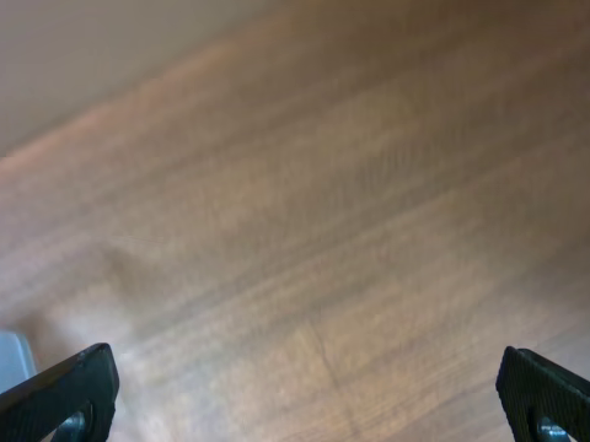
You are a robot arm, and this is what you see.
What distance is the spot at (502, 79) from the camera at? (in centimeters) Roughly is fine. around 35 centimeters
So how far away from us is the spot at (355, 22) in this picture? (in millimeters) around 389 millimeters
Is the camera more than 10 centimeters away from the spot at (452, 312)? yes
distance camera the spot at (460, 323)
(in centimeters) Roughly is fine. around 30 centimeters
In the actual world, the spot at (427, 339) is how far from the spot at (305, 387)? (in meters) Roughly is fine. around 0.10 meters
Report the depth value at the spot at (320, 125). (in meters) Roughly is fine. around 0.37 meters
